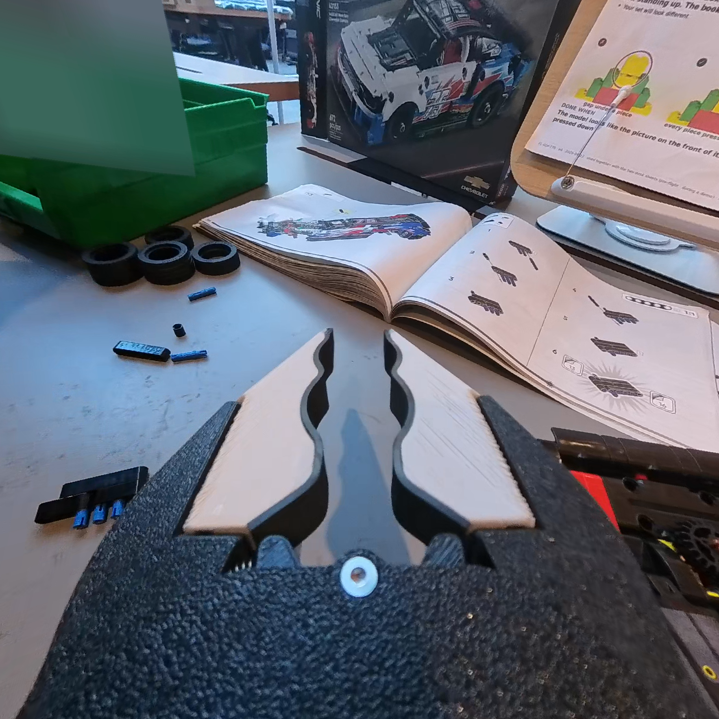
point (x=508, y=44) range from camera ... 15.4 inches
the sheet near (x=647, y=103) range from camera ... 12.5 inches
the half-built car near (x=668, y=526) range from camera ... 5.2 inches
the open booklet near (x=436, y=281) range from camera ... 10.9 inches
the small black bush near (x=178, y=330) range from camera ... 10.0 inches
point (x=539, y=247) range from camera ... 13.2 inches
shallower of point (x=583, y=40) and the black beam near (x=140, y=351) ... the black beam near (x=140, y=351)
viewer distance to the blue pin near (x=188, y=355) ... 9.5 inches
